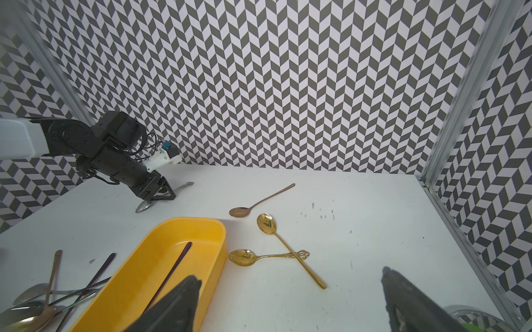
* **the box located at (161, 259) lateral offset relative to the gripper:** 0.245 m left.
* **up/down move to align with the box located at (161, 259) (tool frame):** 0.237 m down.
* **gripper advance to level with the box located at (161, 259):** 0.207 m.
